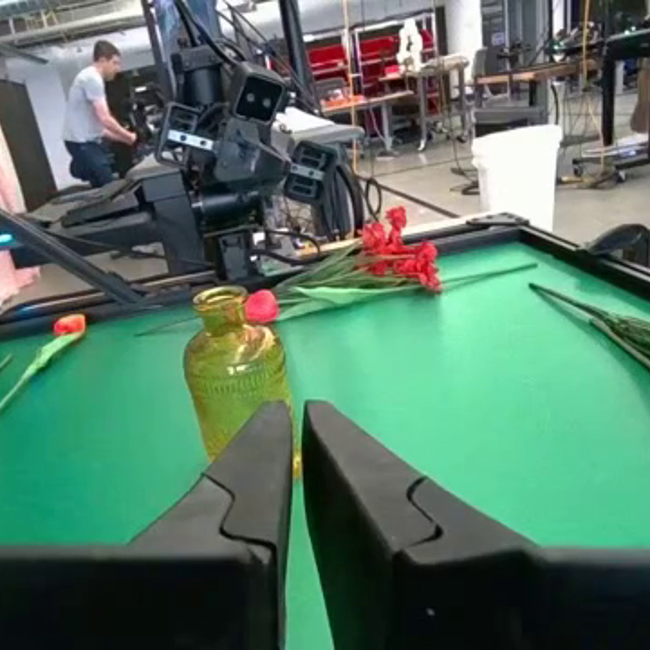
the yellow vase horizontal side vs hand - Left.
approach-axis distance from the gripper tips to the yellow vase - 22.8 cm.
